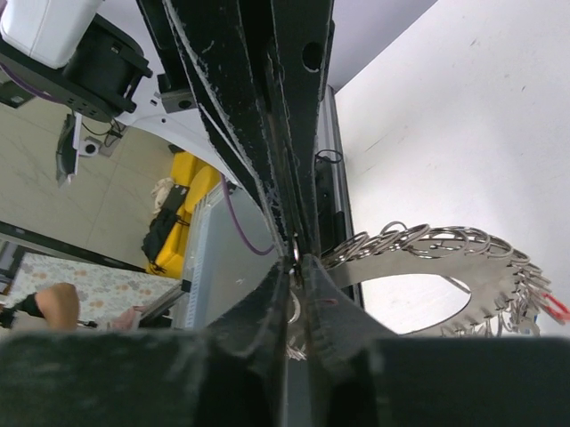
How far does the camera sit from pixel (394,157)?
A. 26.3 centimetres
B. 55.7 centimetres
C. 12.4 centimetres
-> B. 55.7 centimetres
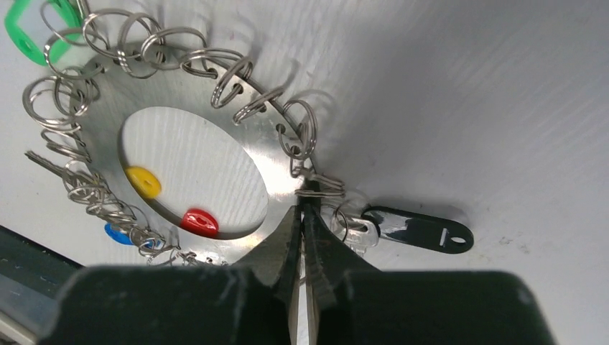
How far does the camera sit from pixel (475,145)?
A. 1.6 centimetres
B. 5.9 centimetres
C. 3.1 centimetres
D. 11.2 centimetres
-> D. 11.2 centimetres
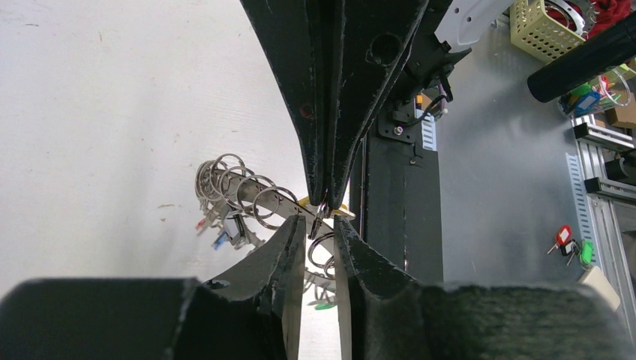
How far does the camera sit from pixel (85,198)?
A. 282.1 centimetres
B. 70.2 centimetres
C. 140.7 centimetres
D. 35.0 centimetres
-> D. 35.0 centimetres
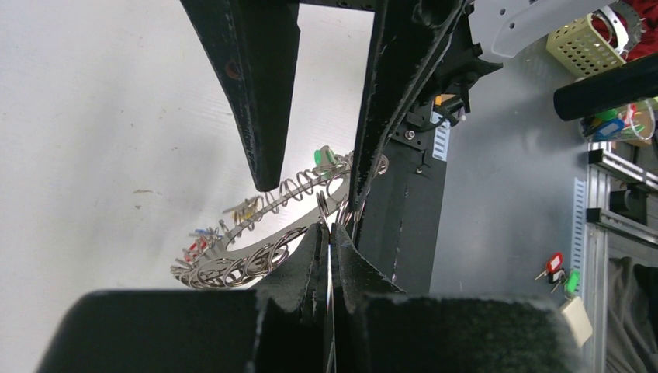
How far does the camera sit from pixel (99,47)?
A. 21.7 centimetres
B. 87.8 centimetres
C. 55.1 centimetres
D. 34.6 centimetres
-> D. 34.6 centimetres
